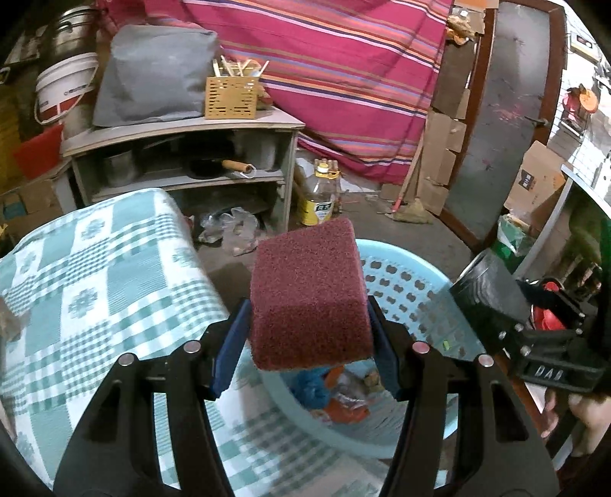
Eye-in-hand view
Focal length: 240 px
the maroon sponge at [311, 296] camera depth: 10.6 cm
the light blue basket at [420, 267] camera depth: 28.7 cm
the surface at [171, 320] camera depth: 19.0 cm
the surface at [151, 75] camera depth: 44.8 cm
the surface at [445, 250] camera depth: 123.1 cm
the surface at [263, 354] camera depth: 9.6 cm
